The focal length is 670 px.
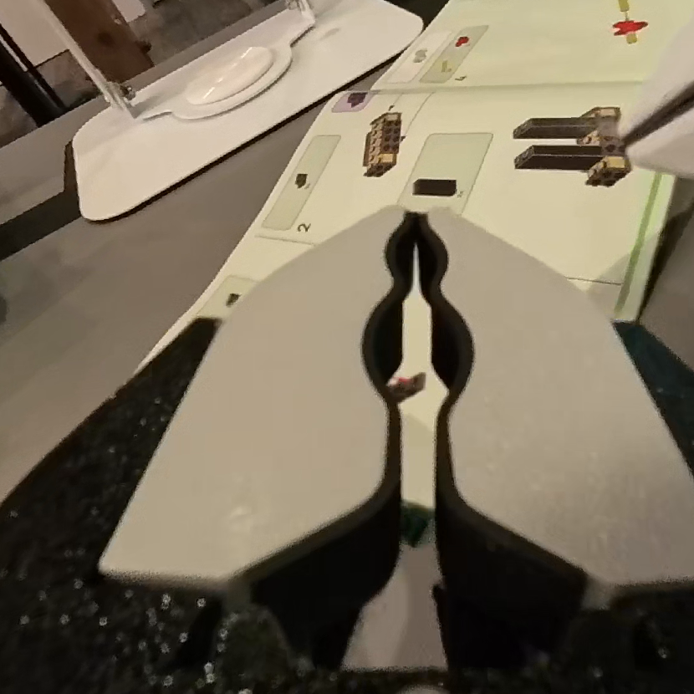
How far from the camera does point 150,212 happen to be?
363 mm

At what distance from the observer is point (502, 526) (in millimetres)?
70

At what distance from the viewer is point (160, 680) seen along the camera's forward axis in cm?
6.2

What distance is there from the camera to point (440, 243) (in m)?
0.111

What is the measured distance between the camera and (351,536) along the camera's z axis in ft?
0.236

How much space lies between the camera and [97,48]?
225.5 cm

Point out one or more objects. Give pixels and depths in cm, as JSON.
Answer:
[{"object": "grey table", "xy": [48, 369], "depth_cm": 30.5}, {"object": "open instruction booklet", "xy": [552, 48], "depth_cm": 30.0}]
